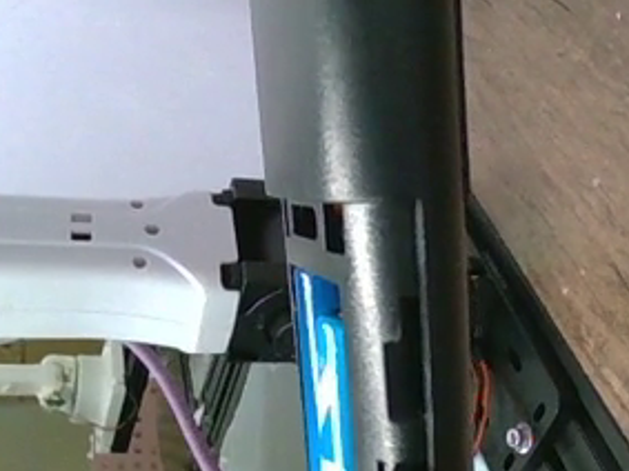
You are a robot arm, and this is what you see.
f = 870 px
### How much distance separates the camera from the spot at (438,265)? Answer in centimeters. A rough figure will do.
7 cm

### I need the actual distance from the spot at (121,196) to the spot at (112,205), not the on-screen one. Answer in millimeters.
363 mm

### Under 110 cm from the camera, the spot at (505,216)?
Yep

